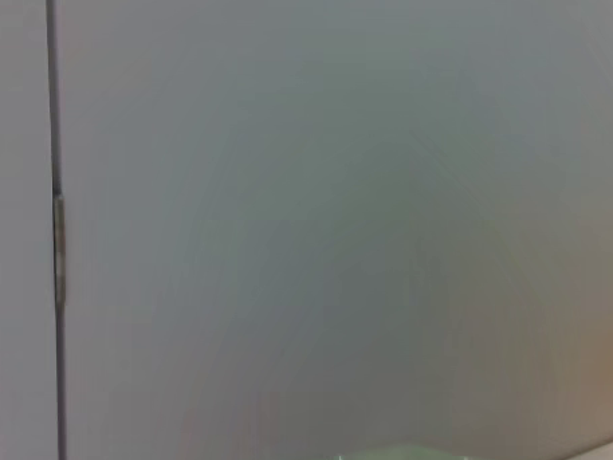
- Say how far pixel (x=491, y=322) is from pixel (x=114, y=231). In inches, please. Digits only.
= 9.4
- distance camera pixel (x=491, y=322)
In inches, please. Digits only.
= 18.9
- What's the range from the camera to pixel (x=114, y=231)? In inches, please. Digits only.
= 13.4
- If I drew a straight line from pixel (x=183, y=415) to pixel (x=538, y=287), how long would it be? In inches, please. Digits only.
= 9.1
- which is nearer, pixel (x=543, y=144) or pixel (x=183, y=415)
= pixel (x=183, y=415)
- I'd like to know which is nearer the camera: pixel (x=346, y=326) or pixel (x=538, y=287).
= pixel (x=346, y=326)
